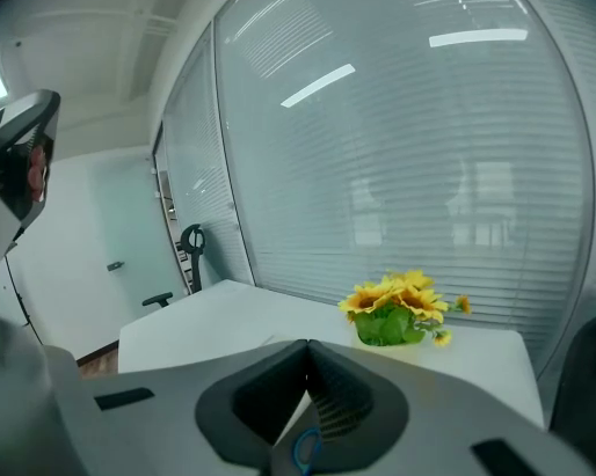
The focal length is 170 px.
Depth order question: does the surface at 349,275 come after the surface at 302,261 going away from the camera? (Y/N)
N.
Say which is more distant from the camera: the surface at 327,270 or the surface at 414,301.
The surface at 327,270.
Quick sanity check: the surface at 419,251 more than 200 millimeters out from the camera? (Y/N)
Y.
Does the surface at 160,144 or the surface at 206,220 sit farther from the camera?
The surface at 160,144.
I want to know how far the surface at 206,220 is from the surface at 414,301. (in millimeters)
Roughly 1033 millimeters.
